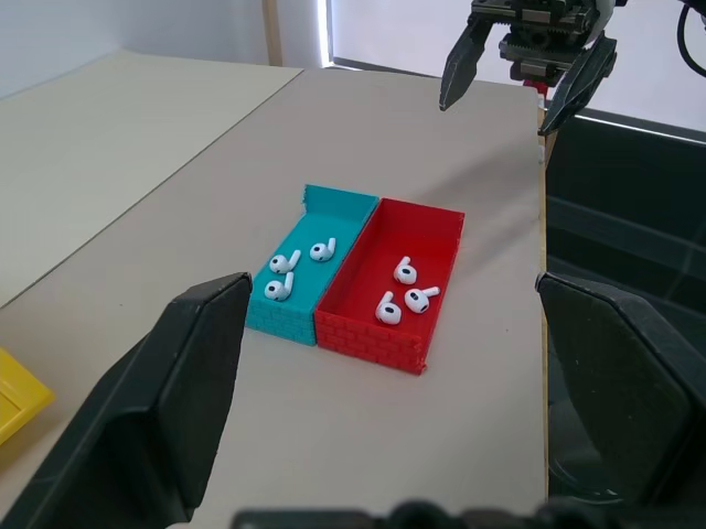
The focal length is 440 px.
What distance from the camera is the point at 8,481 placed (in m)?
0.220

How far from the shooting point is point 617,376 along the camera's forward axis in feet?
0.241

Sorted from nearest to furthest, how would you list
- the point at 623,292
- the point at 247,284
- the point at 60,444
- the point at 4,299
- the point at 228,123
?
the point at 60,444 < the point at 623,292 < the point at 247,284 < the point at 4,299 < the point at 228,123

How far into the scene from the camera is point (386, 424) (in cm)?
24.2

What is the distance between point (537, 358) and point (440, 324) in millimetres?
65

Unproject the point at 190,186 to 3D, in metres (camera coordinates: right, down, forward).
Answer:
(-0.167, -0.083, 0.443)

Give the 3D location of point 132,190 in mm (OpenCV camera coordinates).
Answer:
(-225, -79, 439)

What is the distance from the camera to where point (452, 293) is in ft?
1.055

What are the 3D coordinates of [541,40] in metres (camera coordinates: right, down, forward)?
(0.124, -0.151, 0.282)

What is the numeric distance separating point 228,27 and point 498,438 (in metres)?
1.156

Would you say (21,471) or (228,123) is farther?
(228,123)

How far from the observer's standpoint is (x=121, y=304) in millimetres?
316

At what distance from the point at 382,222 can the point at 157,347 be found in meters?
0.313

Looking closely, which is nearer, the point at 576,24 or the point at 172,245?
the point at 576,24

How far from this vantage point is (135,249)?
1.202ft

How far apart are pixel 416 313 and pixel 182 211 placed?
0.812 ft

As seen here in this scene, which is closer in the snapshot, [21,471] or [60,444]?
[60,444]

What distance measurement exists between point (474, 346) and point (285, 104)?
1.536 ft

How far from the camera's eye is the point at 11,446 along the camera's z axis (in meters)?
0.233

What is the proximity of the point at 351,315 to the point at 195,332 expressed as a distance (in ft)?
0.768

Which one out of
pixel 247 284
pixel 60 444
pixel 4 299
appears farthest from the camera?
pixel 4 299

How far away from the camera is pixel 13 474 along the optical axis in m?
0.222

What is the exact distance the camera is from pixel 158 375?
0.063 m
